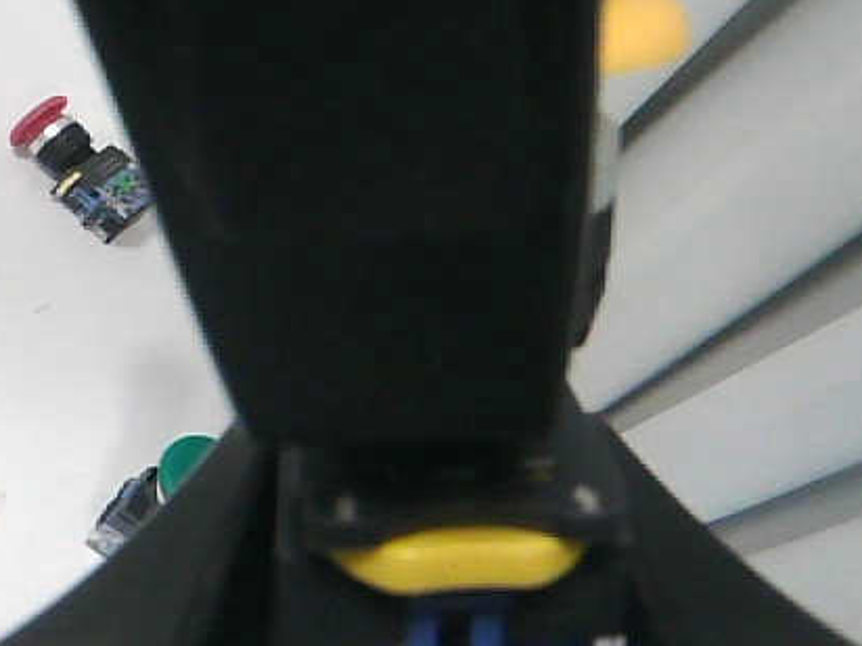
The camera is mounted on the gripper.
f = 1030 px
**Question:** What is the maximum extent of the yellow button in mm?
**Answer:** 20mm

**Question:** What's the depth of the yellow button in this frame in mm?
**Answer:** 85mm

